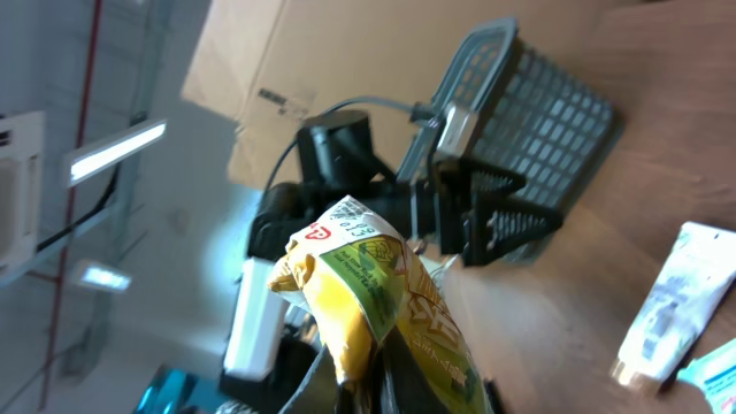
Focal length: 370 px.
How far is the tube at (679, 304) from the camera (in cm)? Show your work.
Real size ≈ 21.0 cm
Edges: (636, 390), (719, 228)
Apparent size = √((719 - 636)² + (390 - 228)²) = 182 px
Distance from the camera = focal length × real size / apparent size = 370 × 21.0 / 182 = 42.7 cm
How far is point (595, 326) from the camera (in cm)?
55.0
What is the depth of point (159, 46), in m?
3.546
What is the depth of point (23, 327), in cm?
416.1
